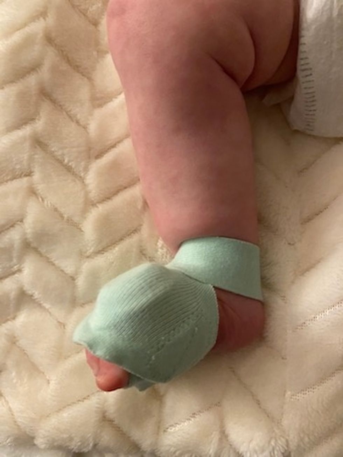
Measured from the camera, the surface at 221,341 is 0.488 m away.
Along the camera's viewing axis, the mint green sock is 0.466 m out.
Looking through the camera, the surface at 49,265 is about 0.523 m away.
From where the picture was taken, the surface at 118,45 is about 0.511 m away.
